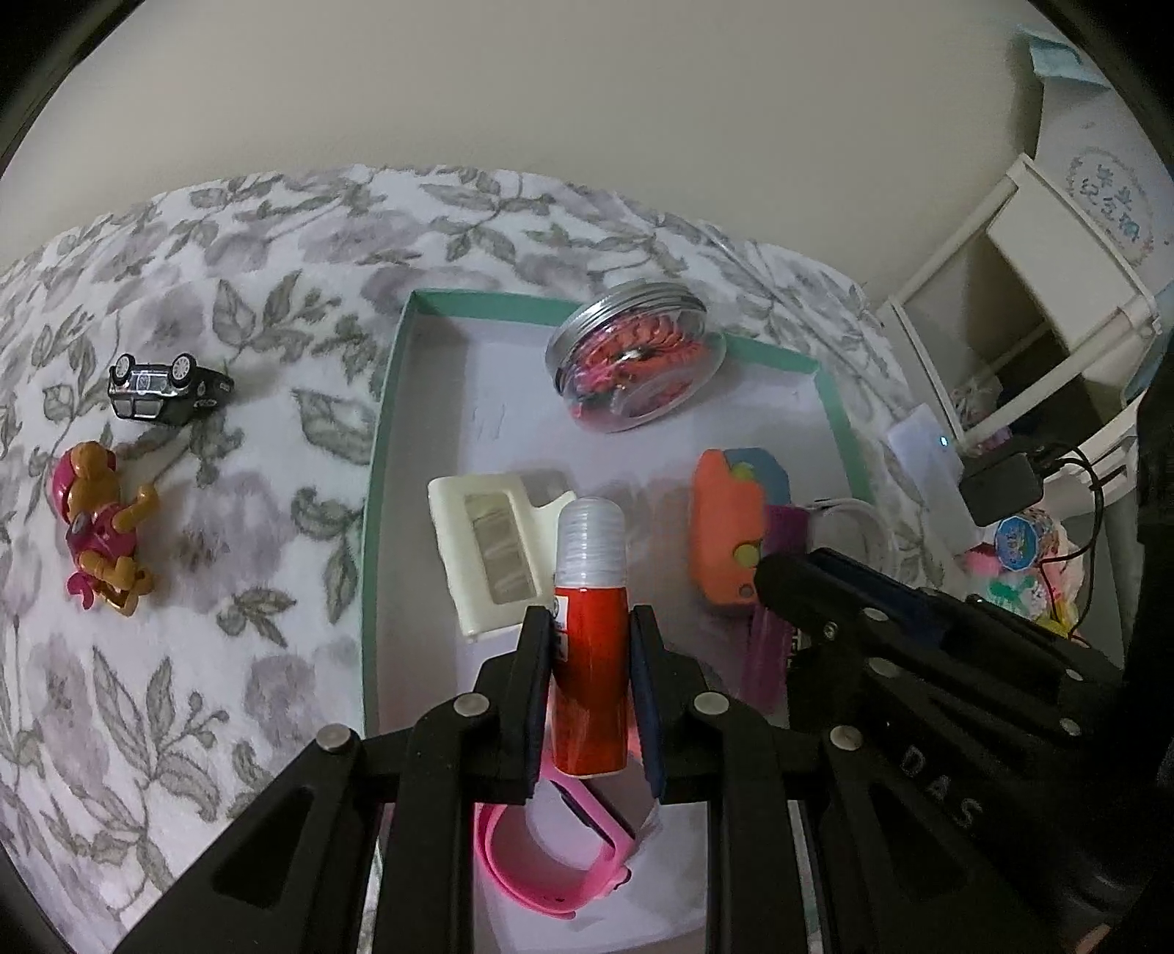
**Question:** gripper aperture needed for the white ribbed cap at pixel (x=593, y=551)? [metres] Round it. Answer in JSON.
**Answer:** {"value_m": 0.02}

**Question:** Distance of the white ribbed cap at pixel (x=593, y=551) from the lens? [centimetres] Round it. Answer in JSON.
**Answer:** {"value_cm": 12}

